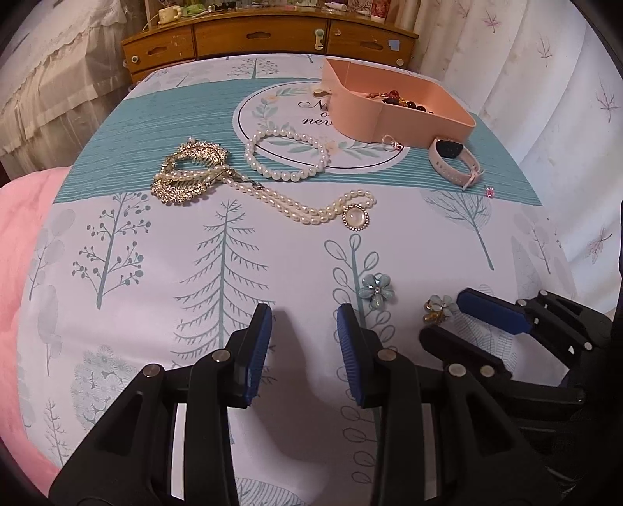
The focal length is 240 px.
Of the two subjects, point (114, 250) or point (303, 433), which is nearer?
point (303, 433)

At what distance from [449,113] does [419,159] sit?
0.127 m

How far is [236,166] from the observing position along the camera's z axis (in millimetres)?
190

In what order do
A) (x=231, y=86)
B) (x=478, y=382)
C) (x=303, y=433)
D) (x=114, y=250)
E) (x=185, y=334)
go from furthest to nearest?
(x=231, y=86)
(x=114, y=250)
(x=185, y=334)
(x=303, y=433)
(x=478, y=382)

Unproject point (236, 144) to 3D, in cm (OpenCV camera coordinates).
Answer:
(-6.6, -9.5, 20.6)

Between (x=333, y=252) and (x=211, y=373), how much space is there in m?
0.110

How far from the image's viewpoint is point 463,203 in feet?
0.641

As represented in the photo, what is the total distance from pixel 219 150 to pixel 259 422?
205 mm

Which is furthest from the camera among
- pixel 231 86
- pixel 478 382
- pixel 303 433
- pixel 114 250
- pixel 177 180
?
pixel 231 86

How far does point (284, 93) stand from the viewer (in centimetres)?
26.5

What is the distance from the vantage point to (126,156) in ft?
0.635

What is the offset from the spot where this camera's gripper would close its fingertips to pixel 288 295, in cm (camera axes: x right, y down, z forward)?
(-1.0, -0.5, 1.0)

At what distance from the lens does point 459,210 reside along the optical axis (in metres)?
0.189

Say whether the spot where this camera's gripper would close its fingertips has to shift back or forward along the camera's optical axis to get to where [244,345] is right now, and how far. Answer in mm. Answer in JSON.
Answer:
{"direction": "back", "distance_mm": 47}

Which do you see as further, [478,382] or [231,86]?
[231,86]

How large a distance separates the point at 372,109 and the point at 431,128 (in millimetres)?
73

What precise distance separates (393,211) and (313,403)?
5.83 inches

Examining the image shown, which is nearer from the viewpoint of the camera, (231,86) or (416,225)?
(416,225)

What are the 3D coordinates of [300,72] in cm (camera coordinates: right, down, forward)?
(-1.0, -27.7, 31.2)

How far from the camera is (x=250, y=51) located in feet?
2.161

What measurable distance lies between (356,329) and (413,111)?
0.204 meters

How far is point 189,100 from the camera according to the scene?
253mm

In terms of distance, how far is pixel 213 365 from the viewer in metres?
0.070

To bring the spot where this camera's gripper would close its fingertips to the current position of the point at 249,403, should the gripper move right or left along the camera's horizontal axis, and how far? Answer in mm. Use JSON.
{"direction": "left", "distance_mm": 19}

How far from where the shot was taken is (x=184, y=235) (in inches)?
6.06

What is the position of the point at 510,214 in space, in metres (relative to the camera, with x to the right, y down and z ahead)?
(0.236, -0.035, 0.200)

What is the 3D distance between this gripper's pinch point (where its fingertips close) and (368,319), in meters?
0.040
